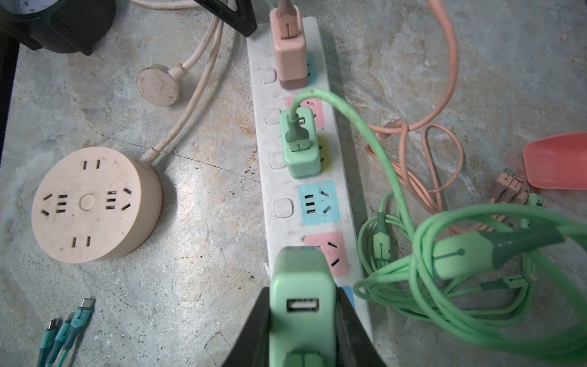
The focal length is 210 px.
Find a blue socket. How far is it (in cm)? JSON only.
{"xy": [317, 203], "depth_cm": 18.3}
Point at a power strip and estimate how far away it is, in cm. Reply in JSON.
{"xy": [279, 184], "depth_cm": 18.7}
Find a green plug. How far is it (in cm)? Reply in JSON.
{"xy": [300, 270], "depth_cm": 8.0}
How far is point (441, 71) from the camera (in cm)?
23.9
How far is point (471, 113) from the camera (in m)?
0.229
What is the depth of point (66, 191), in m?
0.190
